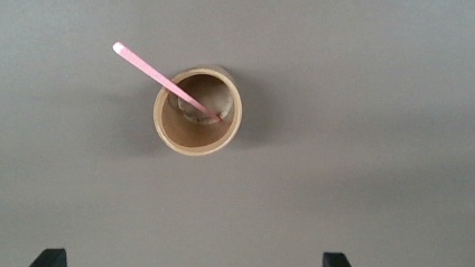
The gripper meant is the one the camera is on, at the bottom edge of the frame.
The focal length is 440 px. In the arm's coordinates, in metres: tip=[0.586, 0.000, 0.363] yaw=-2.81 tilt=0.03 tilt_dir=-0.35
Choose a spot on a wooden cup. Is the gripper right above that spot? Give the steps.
Wooden cup: at (198, 126)
Where the gripper would land: (218, 140)
Gap right in the picture ≈ -0.026 m
Gap up in the picture ≈ -0.001 m
Picture right, in the arm's axes = (cos(yaw), sin(yaw)) = (cos(-2.81), sin(-2.81)) = (-0.946, -0.326)
Picture up, in the arm's axes = (-sin(yaw), cos(yaw)) = (0.326, -0.946)
Move = gap right · picture right + gap up · picture up = -0.026 · (-0.946, -0.326) + (-0.001) · (0.326, -0.946) = (0.024, 0.009) m
Target = tip + move = (0.586, 0.000) + (0.024, 0.009) = (0.610, 0.009) m
Length of the move = √(0.024² + 0.009²) = 0.026 m
Lined up (within 0.02 m)? 0.026 ≥ 0.02, so no
